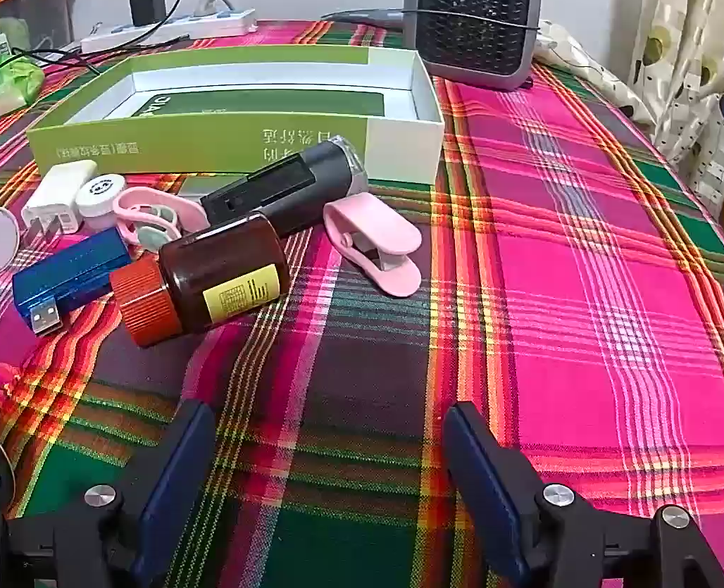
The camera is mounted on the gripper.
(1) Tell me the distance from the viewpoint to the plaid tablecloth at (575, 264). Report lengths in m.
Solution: 0.181 meters
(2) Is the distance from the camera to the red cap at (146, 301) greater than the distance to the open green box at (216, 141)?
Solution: no
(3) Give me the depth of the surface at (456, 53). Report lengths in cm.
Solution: 32.2 centimeters
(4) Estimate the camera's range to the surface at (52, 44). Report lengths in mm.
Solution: 527 millimeters
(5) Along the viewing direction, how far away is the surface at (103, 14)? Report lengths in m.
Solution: 0.573 meters
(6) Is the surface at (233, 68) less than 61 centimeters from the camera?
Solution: yes
